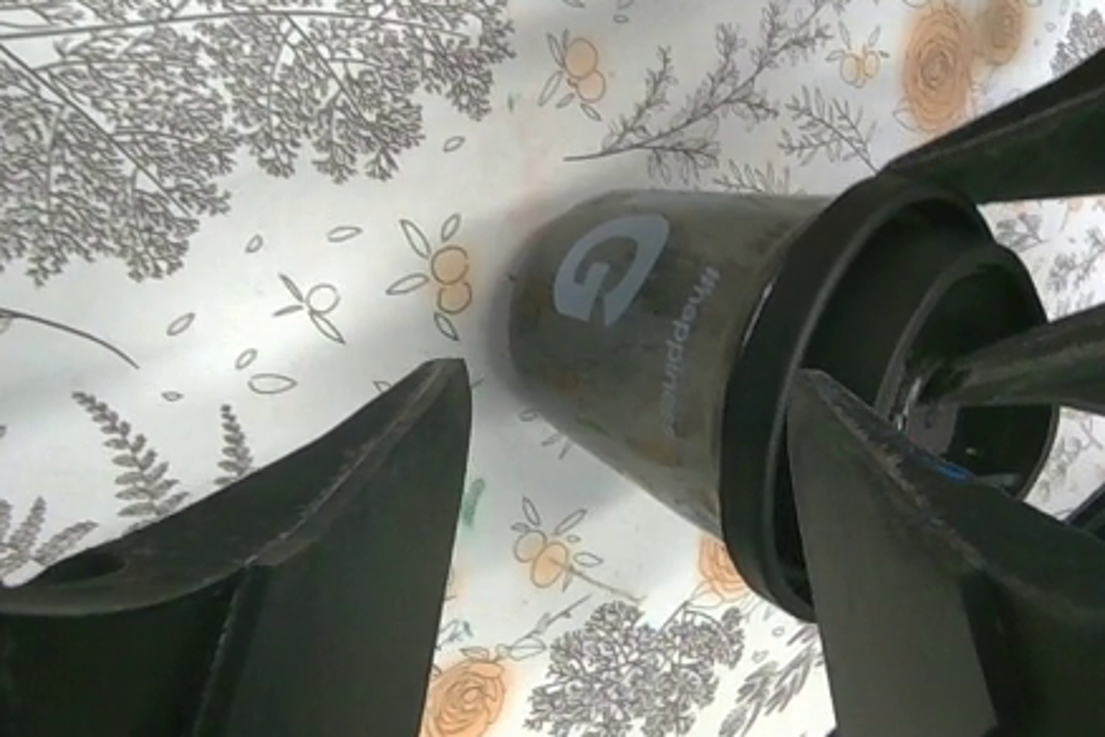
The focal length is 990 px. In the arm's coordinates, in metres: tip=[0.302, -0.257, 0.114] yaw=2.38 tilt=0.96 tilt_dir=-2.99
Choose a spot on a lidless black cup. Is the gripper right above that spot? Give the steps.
Lidless black cup: pixel (667, 316)
Where the gripper would land: (350, 293)
Offset right in the image ~ 0.035 m
Offset up in the image ~ 0.002 m
Image right, in the arm's axes = (cos(yaw), sin(yaw)) = (cos(2.38), sin(2.38)) = (-0.724, 0.690)
Image up, in the arm's axes = (-sin(yaw), cos(yaw)) = (-0.690, -0.724)
Move = offset right * image right + offset up * image up = 0.035 * (-0.724, 0.690) + 0.002 * (-0.690, -0.724) = (-0.027, 0.023) m
Target = tip + move = (0.302, -0.257) + (-0.027, 0.023) = (0.275, -0.234) m
Distance to move = sqrt((-0.027)**2 + 0.023**2) = 0.035 m
Lined up (within 0.02 m)? 0.035 >= 0.02, so no
